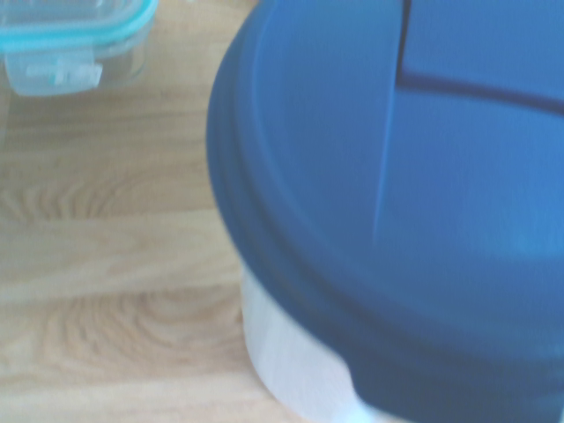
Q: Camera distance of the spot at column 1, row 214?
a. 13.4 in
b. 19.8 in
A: a
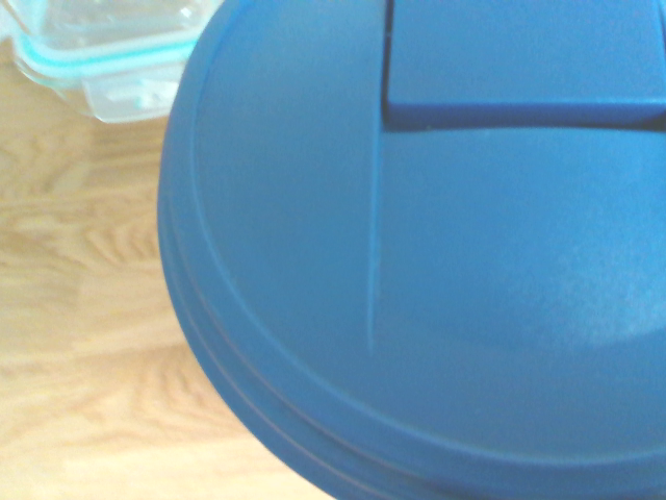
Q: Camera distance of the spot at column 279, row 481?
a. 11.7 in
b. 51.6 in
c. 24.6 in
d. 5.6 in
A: a
